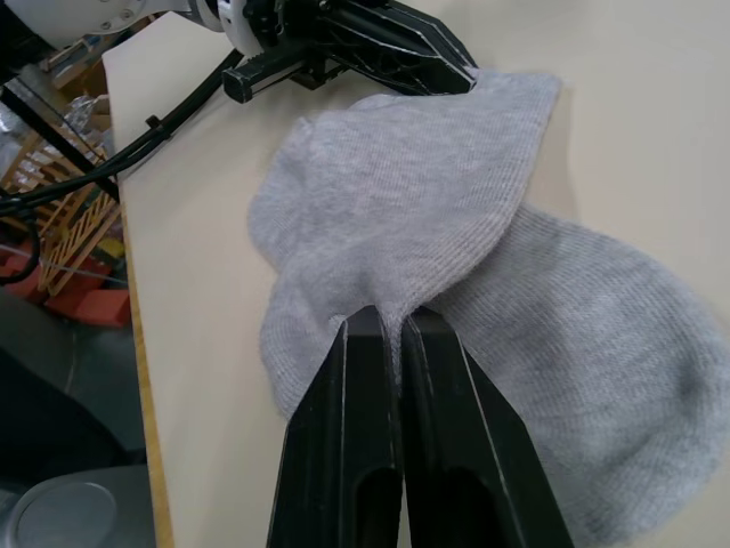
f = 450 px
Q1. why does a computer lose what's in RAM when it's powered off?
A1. RAM is usually volatile, so it needs power to keep its data.

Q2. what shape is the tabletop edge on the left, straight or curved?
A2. The tabletop edge on the left is straight.

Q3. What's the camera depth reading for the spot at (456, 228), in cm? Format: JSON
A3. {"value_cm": 11.0}

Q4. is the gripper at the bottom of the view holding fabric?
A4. Yes, the gripper at the bottom is pinching the fabric.

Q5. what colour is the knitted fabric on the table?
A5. light grey

